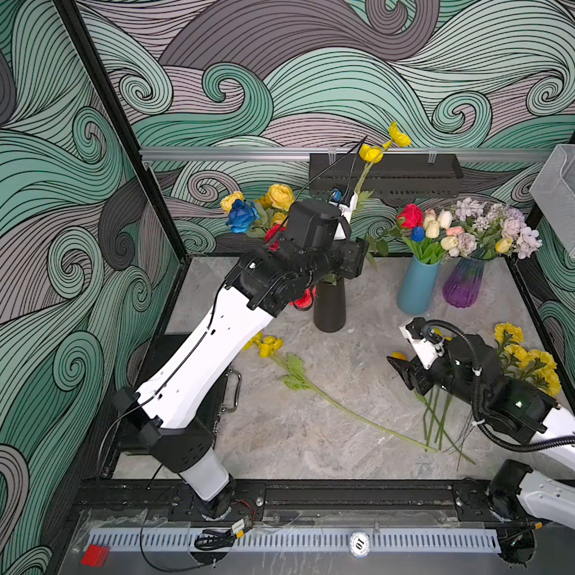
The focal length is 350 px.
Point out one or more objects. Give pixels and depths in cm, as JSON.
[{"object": "teal ceramic vase", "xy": [418, 282], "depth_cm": 96.6}, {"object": "black vase", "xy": [329, 310], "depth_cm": 101.2}, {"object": "black base rail", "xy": [479, 497], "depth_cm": 75.0}, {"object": "pink lilac flower bunch", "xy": [489, 228], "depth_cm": 90.6}, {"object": "black corner frame post", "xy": [527, 229], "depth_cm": 88.0}, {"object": "black left corner post", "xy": [158, 206], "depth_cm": 108.7}]
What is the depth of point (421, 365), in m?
0.63
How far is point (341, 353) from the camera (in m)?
0.99
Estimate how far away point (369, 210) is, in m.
1.14
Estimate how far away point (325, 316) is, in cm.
103.4
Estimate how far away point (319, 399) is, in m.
0.90
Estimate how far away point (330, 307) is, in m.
1.00
